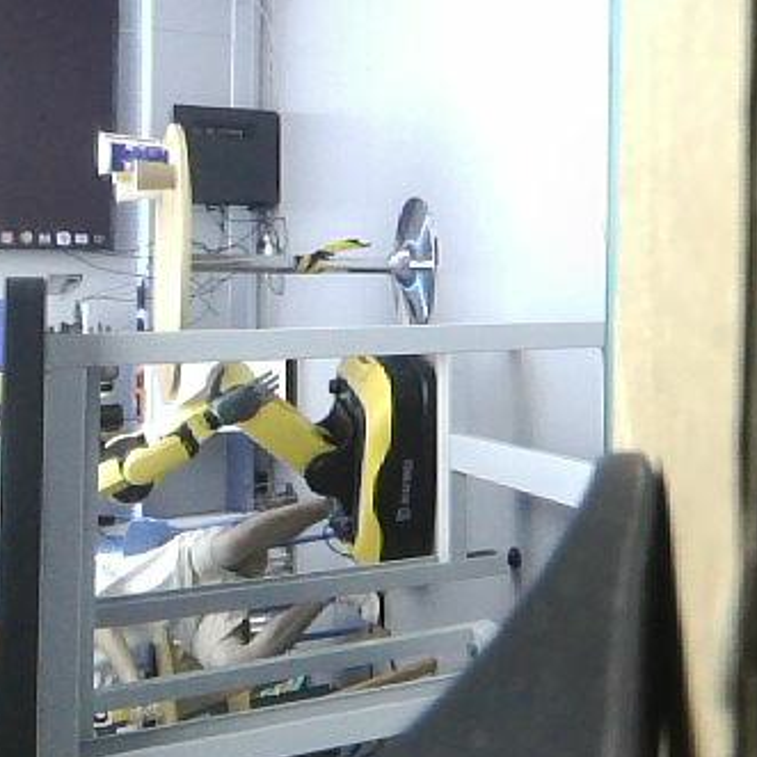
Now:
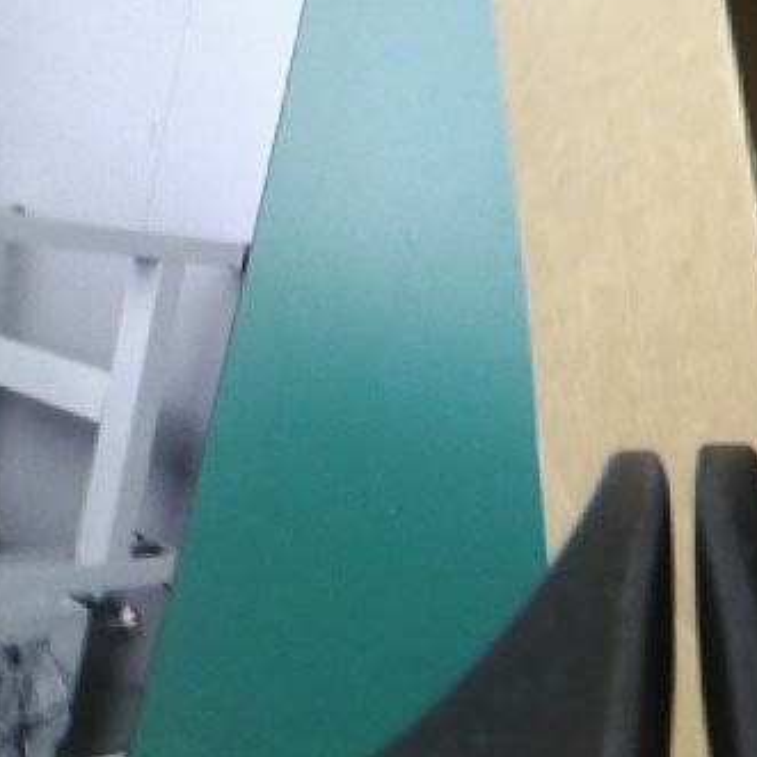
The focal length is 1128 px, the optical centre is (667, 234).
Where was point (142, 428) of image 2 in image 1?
hidden
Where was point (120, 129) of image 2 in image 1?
[578, 235]
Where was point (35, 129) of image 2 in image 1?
[516, 253]
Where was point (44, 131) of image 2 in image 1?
[523, 253]
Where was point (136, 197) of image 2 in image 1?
[601, 295]
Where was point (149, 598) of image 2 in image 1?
hidden
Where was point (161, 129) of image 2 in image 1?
[609, 226]
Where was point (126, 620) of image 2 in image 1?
hidden
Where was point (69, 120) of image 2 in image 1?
[539, 237]
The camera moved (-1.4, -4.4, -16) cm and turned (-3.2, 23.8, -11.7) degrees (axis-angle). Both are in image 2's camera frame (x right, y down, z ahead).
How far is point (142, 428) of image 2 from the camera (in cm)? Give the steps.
Same point in image 1: hidden, so can't triangulate
Depth ≈ 160.4 cm
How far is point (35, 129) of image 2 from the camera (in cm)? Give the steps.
Same point in image 1: (516, 253)
Lens distortion: too large to triangulate
Depth ≈ 225.3 cm
